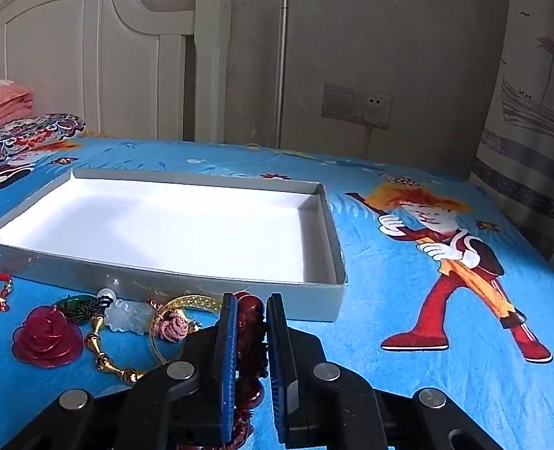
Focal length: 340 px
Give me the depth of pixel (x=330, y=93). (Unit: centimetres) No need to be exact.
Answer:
Estimated at 81 centimetres.
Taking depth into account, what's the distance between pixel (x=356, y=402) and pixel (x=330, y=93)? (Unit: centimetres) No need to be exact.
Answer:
Roughly 84 centimetres in a straight line.
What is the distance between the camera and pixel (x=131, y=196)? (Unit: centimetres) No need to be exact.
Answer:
About 35 centimetres from the camera.
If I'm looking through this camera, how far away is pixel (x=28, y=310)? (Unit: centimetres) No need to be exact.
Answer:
It's about 19 centimetres away.
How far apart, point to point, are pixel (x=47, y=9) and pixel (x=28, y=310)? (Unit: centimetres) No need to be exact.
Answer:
About 125 centimetres apart.
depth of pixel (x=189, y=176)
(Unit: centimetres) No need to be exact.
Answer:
It's 35 centimetres away.
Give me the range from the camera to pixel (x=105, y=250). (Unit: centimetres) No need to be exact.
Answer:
Close to 26 centimetres.
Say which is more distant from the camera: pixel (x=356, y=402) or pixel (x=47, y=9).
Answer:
The farther one is pixel (x=47, y=9).
